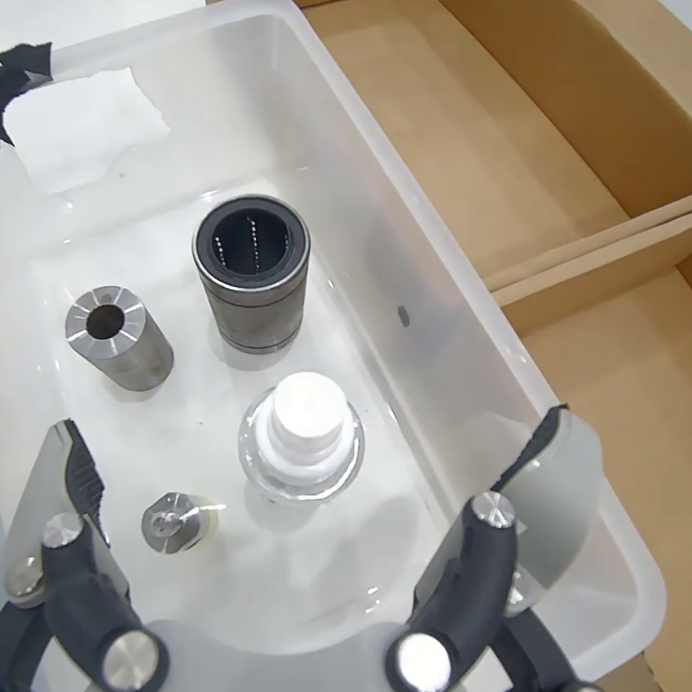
Input: Please estimate the real-world length of the white paper label at pixel (x=85, y=142), taking its longest visible dimension. Use a full sentence.
Output: At its longest, the white paper label at pixel (x=85, y=142) measures roughly 0.070m.
Input: For a two-finger grasp, how wide is the white paper label at pixel (x=85, y=142)? Use a full sentence.
Output: Edge to edge, the white paper label at pixel (x=85, y=142) spans 0.044m.
Input: Can you tell how far the steel sleeve at pixel (x=116, y=335) is from the camera? Use a full sentence.
Output: The camera's distance to the steel sleeve at pixel (x=116, y=335) comes out to 0.179m.
